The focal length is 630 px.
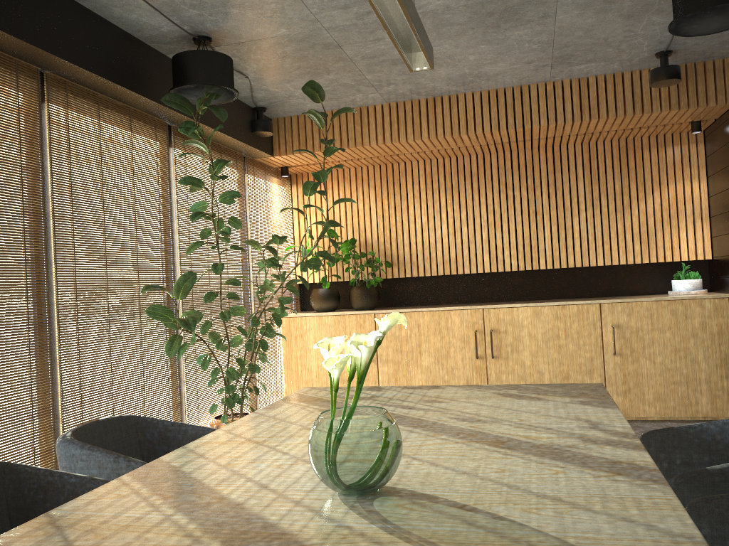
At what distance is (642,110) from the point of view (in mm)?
6162

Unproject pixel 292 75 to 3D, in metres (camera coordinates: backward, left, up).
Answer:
(-5.70, 0.65, 1.78)

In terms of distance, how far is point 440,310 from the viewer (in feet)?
23.3

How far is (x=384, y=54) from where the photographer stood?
530 cm

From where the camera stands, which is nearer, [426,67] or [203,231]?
[426,67]

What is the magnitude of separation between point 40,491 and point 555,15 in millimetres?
4464

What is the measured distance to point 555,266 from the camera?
24.1ft

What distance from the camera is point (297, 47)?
5035 mm

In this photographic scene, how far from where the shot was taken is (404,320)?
2047 millimetres

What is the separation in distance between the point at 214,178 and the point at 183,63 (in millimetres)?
872

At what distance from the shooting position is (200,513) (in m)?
1.83

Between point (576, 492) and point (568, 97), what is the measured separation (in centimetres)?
521

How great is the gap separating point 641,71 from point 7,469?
6.07 meters

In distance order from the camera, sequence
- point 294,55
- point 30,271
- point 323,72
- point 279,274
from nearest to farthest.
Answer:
1. point 30,271
2. point 294,55
3. point 323,72
4. point 279,274

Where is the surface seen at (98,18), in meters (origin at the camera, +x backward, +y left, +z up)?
(-4.26, 1.80, 1.72)

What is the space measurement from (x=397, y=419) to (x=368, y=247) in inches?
201

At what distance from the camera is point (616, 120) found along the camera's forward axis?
6263 mm

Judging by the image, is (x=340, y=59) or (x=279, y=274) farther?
(x=279, y=274)

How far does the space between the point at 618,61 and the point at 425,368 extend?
3696mm

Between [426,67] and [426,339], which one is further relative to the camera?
[426,339]

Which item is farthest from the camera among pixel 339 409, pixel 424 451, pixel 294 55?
pixel 294 55

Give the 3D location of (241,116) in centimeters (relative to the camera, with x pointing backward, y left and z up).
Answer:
(-634, 123, 157)

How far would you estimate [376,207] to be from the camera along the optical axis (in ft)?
26.1
